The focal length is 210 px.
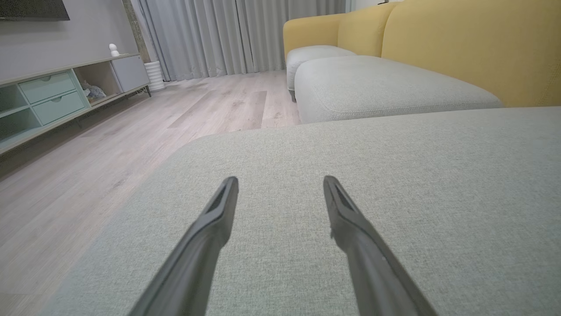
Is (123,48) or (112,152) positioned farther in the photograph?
(123,48)

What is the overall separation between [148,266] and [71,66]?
2.181 metres

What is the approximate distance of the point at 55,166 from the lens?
1.228m

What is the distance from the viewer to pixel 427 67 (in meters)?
0.999

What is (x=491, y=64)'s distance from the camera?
2.199ft

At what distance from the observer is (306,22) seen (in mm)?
2547

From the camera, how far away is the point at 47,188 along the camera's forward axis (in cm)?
102.8

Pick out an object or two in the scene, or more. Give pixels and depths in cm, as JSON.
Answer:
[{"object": "low cabinet", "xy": [52, 94], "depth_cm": 142.6}]

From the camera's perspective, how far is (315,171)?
28.6 centimetres

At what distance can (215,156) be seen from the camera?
372 millimetres

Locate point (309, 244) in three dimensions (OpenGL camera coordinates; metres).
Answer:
(0.027, -0.072, -0.198)

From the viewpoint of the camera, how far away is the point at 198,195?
0.920 feet

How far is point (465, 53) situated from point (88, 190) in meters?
1.708

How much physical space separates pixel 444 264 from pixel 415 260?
0.022 metres

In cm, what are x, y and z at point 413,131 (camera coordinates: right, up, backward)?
(22.3, 6.1, -35.4)

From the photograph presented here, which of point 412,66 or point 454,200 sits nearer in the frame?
point 454,200

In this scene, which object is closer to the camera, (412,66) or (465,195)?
(465,195)

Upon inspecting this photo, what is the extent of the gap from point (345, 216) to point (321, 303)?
11.6cm
